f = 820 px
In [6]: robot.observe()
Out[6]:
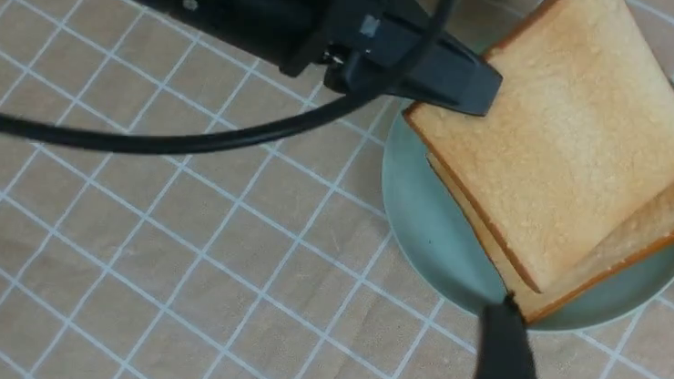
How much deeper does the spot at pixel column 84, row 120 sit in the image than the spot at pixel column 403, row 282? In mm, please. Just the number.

90

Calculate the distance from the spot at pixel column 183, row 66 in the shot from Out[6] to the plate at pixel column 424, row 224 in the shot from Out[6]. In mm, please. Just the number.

208

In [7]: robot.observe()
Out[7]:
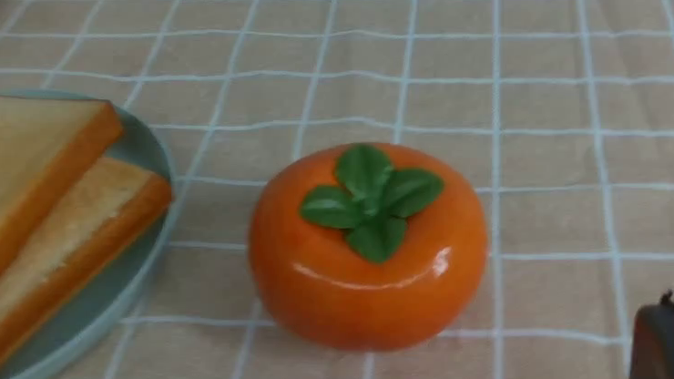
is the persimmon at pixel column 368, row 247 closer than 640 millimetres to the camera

yes

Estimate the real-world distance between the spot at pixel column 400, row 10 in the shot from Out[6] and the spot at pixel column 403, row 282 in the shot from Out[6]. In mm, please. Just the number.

199

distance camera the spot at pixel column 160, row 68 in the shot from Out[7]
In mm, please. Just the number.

461

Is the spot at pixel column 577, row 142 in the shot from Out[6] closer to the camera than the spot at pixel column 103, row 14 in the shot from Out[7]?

yes

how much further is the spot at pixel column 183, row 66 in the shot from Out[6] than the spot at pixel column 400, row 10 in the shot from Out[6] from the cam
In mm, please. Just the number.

236

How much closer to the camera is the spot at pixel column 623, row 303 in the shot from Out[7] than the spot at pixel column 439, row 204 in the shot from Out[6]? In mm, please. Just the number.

176

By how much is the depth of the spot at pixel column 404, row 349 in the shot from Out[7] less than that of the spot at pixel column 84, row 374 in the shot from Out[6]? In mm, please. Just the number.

207

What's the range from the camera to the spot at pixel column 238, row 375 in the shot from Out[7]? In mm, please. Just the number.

310

